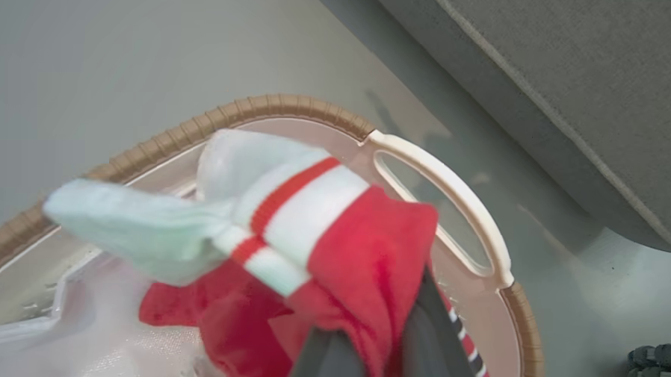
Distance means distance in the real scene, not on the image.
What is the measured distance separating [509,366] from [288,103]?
195mm

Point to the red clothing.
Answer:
(357, 247)

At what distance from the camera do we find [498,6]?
0.27 m

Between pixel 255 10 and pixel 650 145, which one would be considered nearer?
pixel 650 145

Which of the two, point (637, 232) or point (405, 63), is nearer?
point (637, 232)

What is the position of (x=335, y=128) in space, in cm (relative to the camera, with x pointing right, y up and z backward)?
(0.1, 3.5, -20.9)

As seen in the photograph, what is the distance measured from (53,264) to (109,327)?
67mm

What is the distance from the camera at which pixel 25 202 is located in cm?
29.2

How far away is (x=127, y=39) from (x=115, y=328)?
10.39 inches

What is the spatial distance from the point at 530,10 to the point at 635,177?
6.37 inches

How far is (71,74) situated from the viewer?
332mm

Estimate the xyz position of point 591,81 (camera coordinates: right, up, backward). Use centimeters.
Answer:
(19.2, 8.1, -25.3)

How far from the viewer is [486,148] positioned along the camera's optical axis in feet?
1.36

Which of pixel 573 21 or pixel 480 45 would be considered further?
pixel 480 45

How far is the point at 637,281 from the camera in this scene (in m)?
0.41

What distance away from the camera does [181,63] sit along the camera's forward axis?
1.181ft

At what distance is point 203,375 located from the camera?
0.23 meters

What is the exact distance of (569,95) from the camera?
10.70 inches
